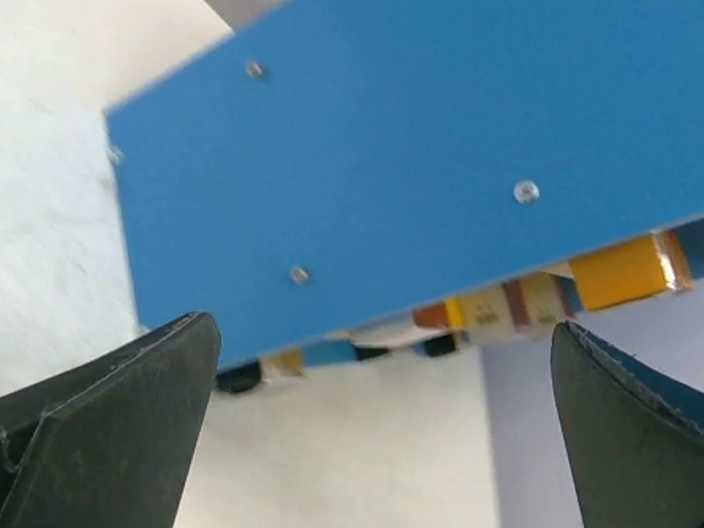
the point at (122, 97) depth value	473 millimeters
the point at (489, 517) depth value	773 millimeters
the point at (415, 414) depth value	695 millimeters
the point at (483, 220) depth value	296 millimeters
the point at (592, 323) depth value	880 millimeters
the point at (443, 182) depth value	308 millimeters
